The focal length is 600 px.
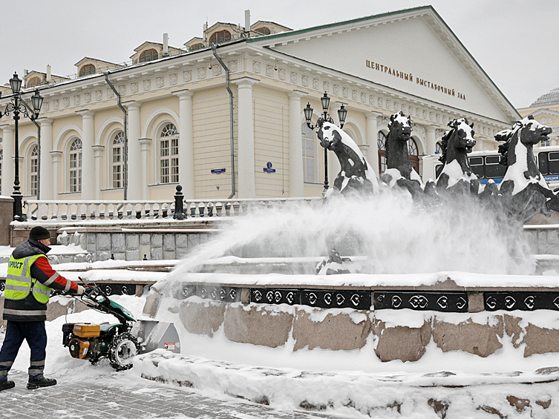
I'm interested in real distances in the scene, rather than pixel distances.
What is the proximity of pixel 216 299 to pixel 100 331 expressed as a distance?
1.38 meters

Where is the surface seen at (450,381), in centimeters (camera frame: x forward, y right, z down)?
(474, 136, 138)

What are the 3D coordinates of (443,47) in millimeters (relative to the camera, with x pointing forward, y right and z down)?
(39485, 10905, -10756)

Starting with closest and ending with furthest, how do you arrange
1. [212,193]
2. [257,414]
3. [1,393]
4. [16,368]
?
[257,414]
[1,393]
[16,368]
[212,193]

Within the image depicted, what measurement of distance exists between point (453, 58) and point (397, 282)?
3790cm

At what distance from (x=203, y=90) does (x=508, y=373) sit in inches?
977

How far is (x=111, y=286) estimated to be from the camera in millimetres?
8713

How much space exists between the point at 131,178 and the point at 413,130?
1709 centimetres

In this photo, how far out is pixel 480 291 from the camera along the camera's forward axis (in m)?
5.53

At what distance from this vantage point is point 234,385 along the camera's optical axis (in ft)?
18.3

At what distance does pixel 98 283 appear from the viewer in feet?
29.1

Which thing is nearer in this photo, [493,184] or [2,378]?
[2,378]

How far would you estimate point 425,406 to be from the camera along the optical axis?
4771 millimetres

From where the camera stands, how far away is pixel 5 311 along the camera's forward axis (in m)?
6.54

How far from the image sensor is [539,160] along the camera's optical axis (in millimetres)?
27992

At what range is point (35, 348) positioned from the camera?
652cm

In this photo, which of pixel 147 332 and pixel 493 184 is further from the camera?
pixel 493 184

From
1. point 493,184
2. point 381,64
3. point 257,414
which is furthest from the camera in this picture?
point 381,64

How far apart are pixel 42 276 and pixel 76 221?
12.2m

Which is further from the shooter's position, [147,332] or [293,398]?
[147,332]

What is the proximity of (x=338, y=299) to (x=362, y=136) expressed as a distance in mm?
27665

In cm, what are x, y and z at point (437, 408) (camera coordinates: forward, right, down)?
(475, 126, 160)

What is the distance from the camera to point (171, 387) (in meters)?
6.11
